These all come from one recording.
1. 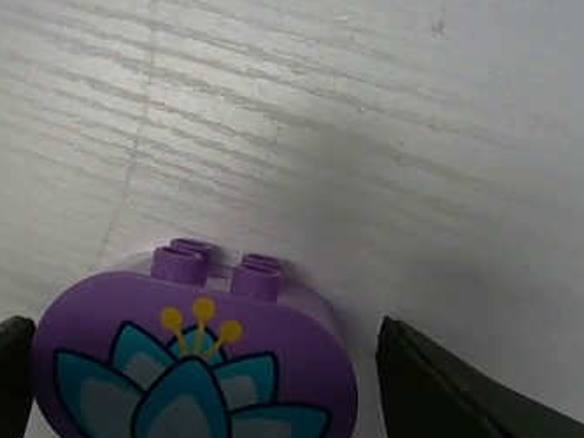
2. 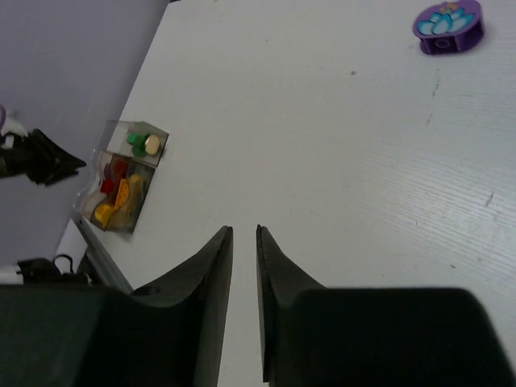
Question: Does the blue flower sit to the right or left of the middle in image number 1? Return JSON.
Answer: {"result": "left"}

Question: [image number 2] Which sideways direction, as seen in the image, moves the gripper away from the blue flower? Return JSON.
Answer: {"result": "left"}

